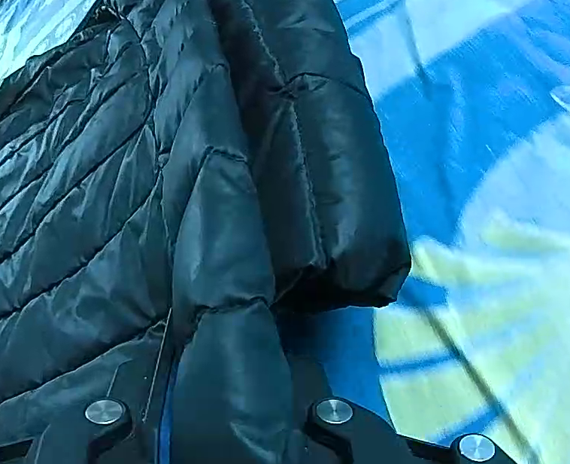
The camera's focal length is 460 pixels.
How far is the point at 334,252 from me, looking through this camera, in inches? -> 4.0 inches.
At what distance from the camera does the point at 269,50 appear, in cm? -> 13.3 centimeters.
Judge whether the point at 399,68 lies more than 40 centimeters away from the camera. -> No.
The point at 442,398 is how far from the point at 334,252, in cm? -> 5.7 centimeters.
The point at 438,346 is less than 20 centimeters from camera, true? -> Yes.
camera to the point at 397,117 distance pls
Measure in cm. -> 16.4 centimeters.
